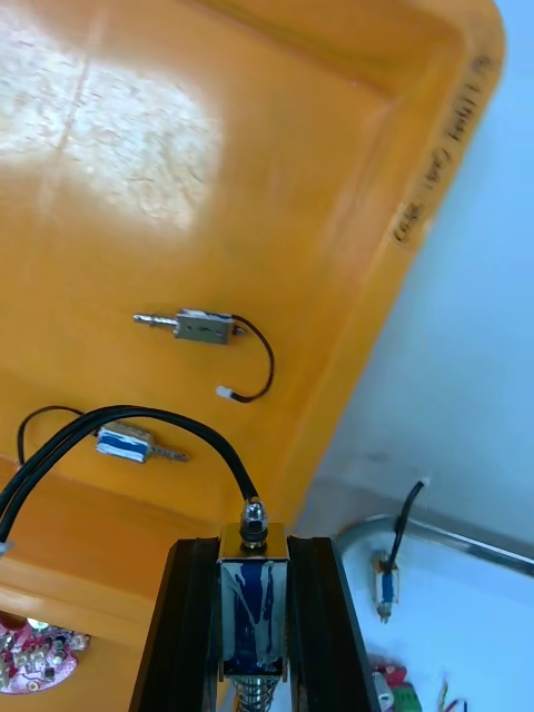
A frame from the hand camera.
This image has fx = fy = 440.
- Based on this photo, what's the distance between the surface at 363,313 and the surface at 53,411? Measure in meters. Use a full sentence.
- The estimated distance from the surface at 53,411 to the surface at 363,313 is 0.187 meters.
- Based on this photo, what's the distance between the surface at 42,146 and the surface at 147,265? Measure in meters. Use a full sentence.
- The estimated distance from the surface at 147,265 to the surface at 42,146 is 0.079 meters.
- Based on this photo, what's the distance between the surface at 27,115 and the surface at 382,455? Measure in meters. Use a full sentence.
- The estimated distance from the surface at 382,455 to the surface at 27,115 is 0.275 meters.
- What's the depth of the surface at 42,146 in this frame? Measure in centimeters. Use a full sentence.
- The camera sees the surface at 42,146 at a depth of 22.3 centimeters.
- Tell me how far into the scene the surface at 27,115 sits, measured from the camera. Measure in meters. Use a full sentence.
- Relative to the camera, the surface at 27,115 sits at a depth of 0.219 meters.
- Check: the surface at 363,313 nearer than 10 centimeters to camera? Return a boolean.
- False
